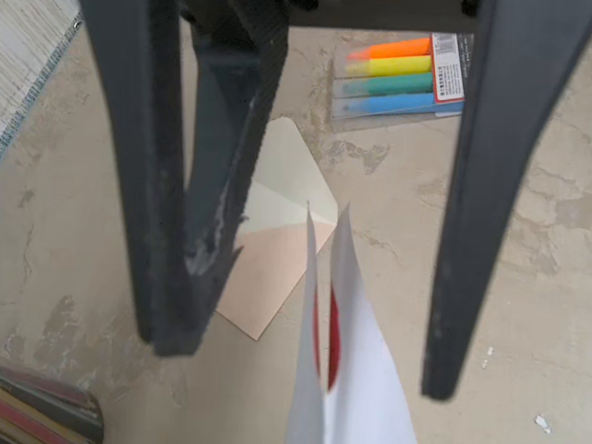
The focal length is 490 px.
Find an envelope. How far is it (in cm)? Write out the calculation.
Pixel: (287, 274)
Edges: (255, 339), (309, 149)
Span in pixels = √((309 - 255)² + (339 - 149)²) = 198 px
True span ≈ 17.5 cm
Distance = focal length × true span / span in pixels = 490 × 17.5 / 198 = 43.3 cm
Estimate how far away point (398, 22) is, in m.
0.117
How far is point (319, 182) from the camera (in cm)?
44.4
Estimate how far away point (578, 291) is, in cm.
34.1
